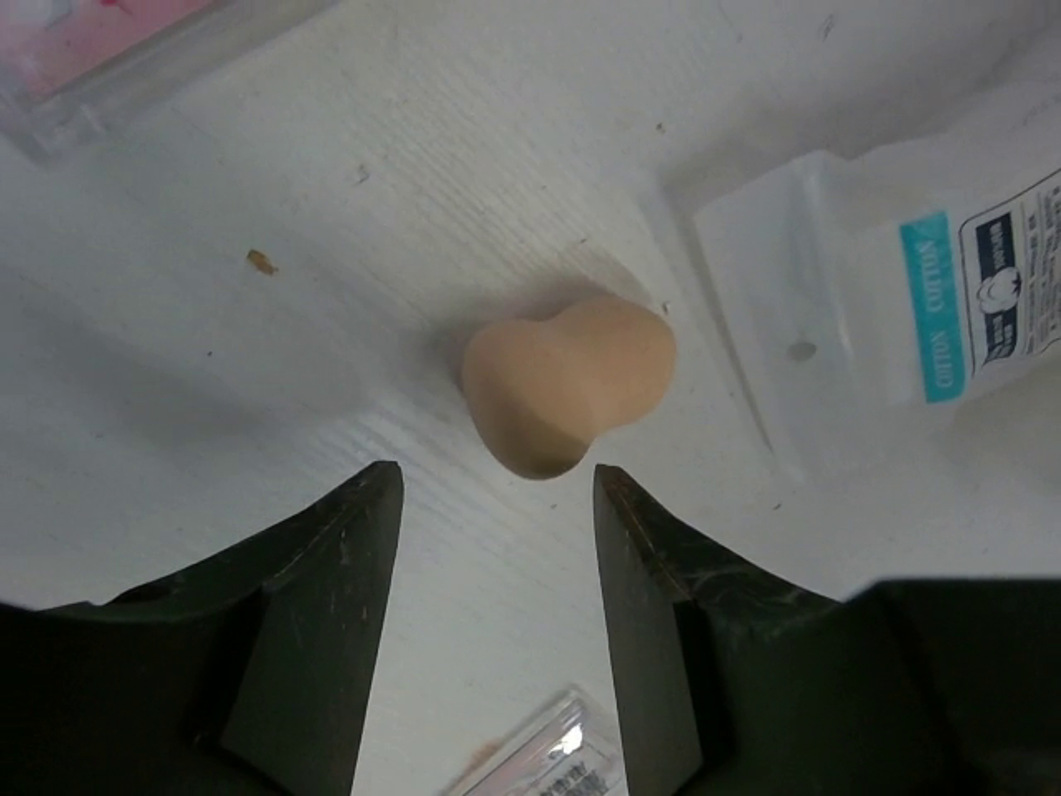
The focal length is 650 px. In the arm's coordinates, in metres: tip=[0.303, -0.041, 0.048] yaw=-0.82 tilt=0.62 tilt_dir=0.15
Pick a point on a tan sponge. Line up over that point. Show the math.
Tan sponge: at (567, 378)
Where the gripper would land: (456, 428)
Offset right in the picture ≈ 0.016 m
Offset up in the picture ≈ 0.023 m
Picture right, in the arm's axes = (cos(yaw), sin(yaw)) = (cos(-0.82), sin(-0.82)) = (0.682, -0.731)
Picture up, in the arm's axes = (-sin(yaw), cos(yaw)) = (0.731, 0.682)
Move = offset right · picture right + offset up · picture up = 0.016 · (0.682, -0.731) + 0.023 · (0.731, 0.682) = (0.028, 0.004) m
Goal = tip + move = (0.303, -0.041) + (0.028, 0.004) = (0.331, -0.037) m
Distance to move = √(0.028² + 0.004²) = 0.028 m
Lined up before moving (within 0.02 m)? 0.028 ≥ 0.02, so no
